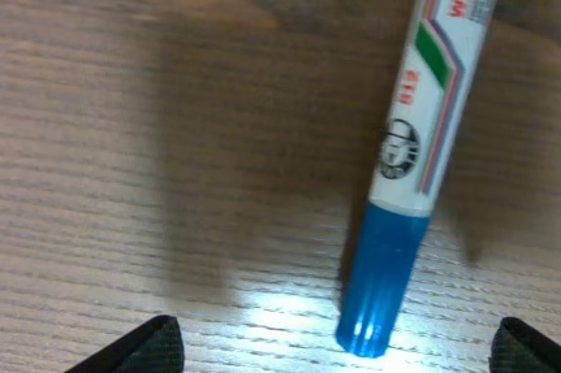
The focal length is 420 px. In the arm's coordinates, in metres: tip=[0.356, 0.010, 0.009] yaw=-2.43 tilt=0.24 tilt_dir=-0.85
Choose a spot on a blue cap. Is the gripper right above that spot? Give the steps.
Blue cap: pixel (392, 233)
Where the gripper would land: (330, 314)
Error right in the image ≈ 0.014 m
Error up in the image ≈ 0.024 m
Image right, in the arm's axes = (cos(yaw), sin(yaw)) = (cos(-2.43), sin(-2.43)) = (-0.757, -0.653)
Image up, in the arm's axes = (-sin(yaw), cos(yaw)) = (0.653, -0.757)
Move = error right × image right + error up × image up = 0.014 × (-0.757, -0.653) + 0.024 × (0.653, -0.757) = (0.005, -0.027) m
New position = tip + move = (0.356, 0.010) + (0.005, -0.027) = (0.361, -0.017) m
Distance to move = √(0.005² + (-0.027)²) = 0.027 m
Lined up (within 0.02 m)? 0.027 ≥ 0.02, so no
